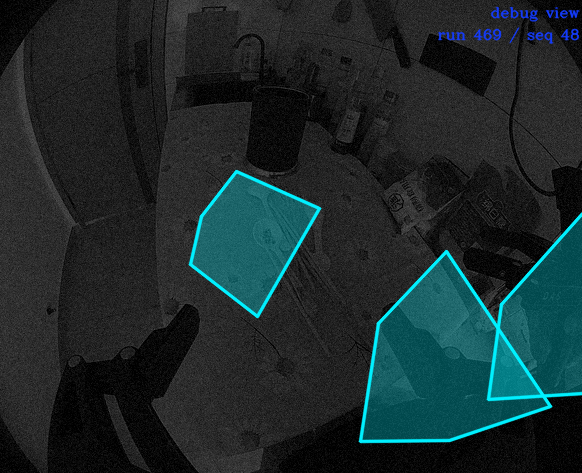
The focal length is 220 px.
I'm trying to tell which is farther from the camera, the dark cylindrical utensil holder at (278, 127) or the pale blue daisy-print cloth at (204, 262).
The dark cylindrical utensil holder.
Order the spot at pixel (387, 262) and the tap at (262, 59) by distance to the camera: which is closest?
The spot at pixel (387, 262).
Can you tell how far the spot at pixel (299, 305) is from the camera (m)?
About 0.277 meters.
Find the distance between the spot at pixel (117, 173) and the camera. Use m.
About 1.077 meters.
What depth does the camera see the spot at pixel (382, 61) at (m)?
About 0.409 meters.
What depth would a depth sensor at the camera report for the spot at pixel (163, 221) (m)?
About 0.319 meters.
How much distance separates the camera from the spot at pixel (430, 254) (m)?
About 0.380 meters.
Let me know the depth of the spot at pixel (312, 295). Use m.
About 0.291 meters.
